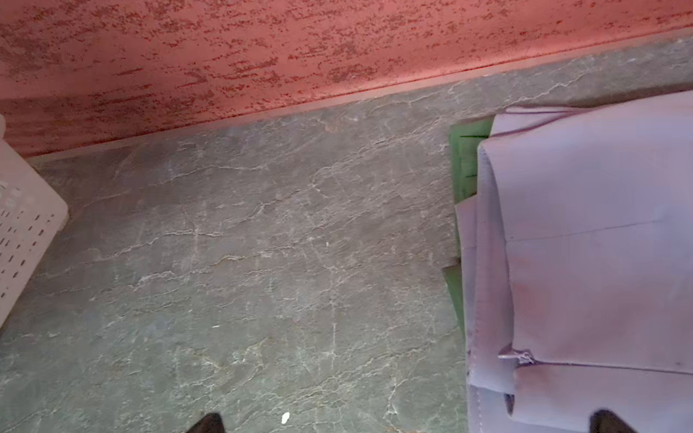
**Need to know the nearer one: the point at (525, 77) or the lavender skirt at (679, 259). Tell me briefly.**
Should be the lavender skirt at (679, 259).

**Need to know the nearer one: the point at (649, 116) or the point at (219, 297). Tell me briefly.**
Should be the point at (649, 116).

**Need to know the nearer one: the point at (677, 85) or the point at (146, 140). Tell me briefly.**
Should be the point at (677, 85).

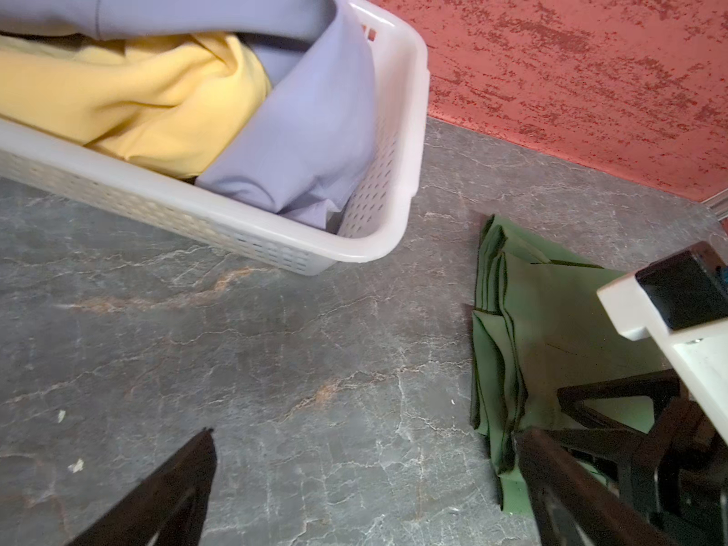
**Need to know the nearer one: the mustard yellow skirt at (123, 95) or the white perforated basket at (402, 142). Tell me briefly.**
Should be the mustard yellow skirt.

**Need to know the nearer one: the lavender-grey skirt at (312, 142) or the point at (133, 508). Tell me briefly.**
Should be the point at (133, 508).

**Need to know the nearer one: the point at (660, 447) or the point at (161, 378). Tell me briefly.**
Should be the point at (660, 447).

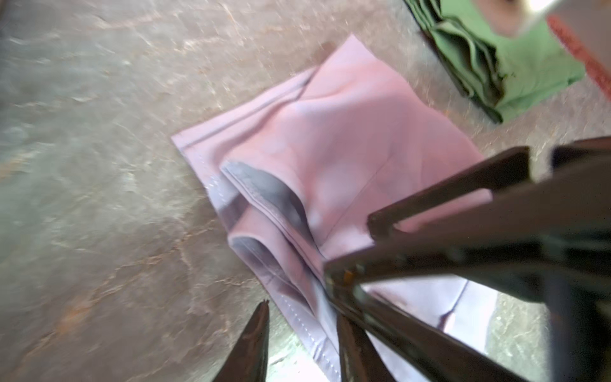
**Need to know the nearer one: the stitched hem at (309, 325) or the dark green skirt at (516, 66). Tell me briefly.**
Should be the stitched hem.

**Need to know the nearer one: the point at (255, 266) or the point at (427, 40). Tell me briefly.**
Should be the point at (255, 266).

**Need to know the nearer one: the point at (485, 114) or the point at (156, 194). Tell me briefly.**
Should be the point at (156, 194).

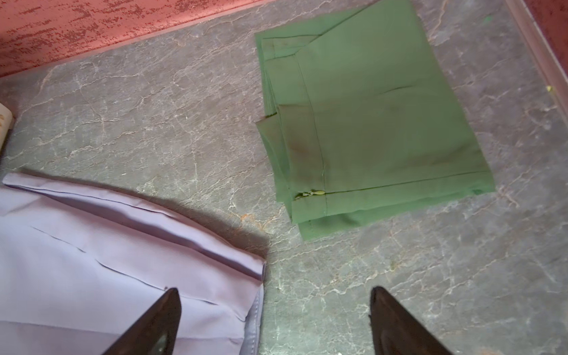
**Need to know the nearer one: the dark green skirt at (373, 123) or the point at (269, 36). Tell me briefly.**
Should be the dark green skirt at (373, 123).

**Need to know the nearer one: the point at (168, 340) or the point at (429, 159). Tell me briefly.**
Should be the point at (168, 340).

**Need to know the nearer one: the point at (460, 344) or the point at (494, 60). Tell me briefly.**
Should be the point at (460, 344).

